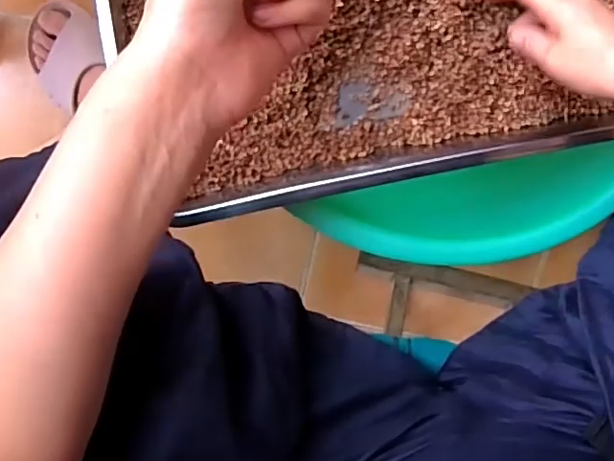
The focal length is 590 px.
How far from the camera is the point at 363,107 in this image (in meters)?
0.516

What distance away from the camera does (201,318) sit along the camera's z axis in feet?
1.137

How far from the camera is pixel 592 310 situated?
1.418 ft

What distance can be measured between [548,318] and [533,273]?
0.862 ft

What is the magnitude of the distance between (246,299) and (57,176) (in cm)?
25.1

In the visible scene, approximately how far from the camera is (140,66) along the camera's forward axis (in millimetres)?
229

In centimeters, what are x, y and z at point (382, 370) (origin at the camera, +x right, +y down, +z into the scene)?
(6.0, 11.5, 47.4)

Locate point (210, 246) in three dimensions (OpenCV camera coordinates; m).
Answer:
(-0.124, 0.021, 0.755)

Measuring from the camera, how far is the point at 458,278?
70.9 cm

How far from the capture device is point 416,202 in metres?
0.547

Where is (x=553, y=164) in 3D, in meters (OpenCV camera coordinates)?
(0.234, -0.063, 0.528)

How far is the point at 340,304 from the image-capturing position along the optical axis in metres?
0.746

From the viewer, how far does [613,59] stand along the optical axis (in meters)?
0.334

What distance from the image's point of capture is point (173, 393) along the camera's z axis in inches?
13.06
